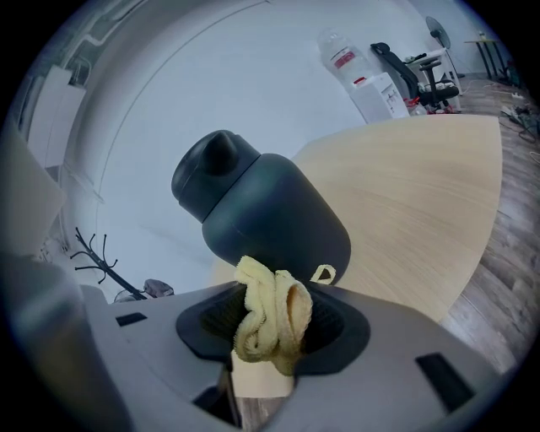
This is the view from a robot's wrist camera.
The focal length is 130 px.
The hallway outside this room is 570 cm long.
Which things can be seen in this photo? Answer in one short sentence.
A dark kettle, a yellow cloth, a wooden table, a water dispenser, an office chair, a fan and a coat rack are in view.
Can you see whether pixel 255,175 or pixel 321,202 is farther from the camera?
Pixel 321,202
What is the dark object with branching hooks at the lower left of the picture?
A coat rack
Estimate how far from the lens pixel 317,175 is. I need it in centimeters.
43.0 centimetres
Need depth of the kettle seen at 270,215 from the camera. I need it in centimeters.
10.2 centimetres
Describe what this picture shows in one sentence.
A gripper holds a bunched yellow cloth in front of a dark rounded container with a spout on a light wooden table, in a room with white walls.
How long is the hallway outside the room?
570 cm
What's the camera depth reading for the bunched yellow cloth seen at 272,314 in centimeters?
8.1 centimetres
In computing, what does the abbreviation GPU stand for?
Graphics processing unit
